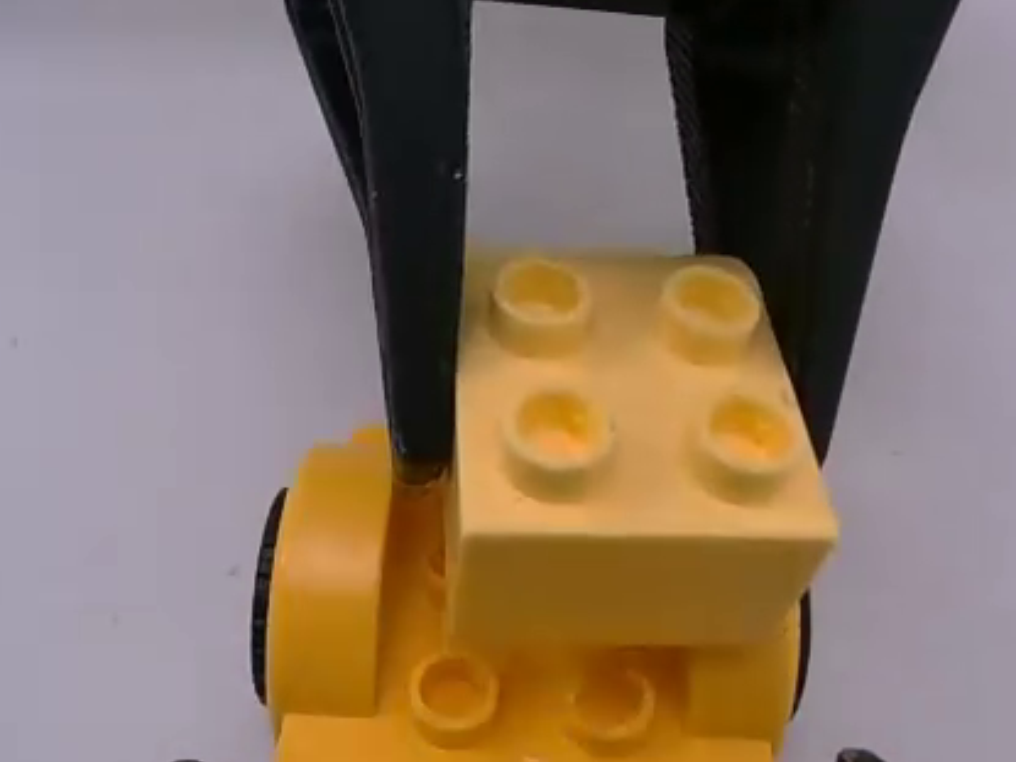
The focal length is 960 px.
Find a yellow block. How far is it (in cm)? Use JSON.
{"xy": [637, 496], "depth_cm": 8.4}
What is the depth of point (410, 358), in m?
0.09
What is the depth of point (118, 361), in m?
0.16
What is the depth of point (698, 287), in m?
0.10
